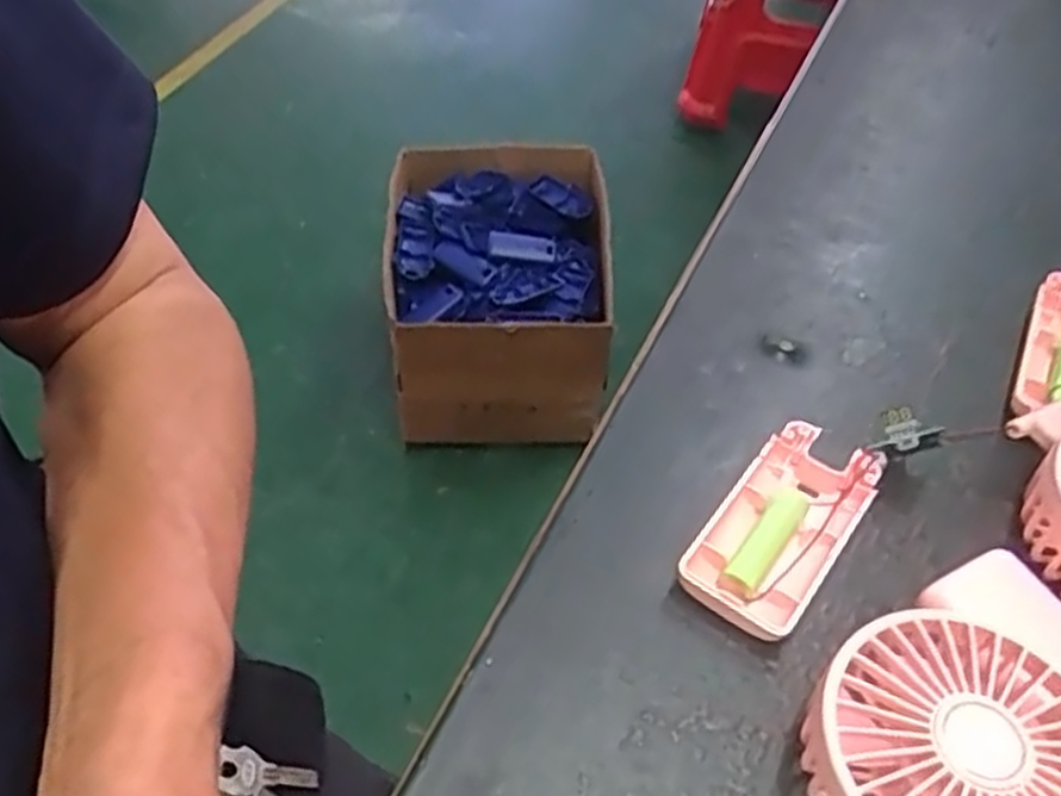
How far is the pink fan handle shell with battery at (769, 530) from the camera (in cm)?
35.8
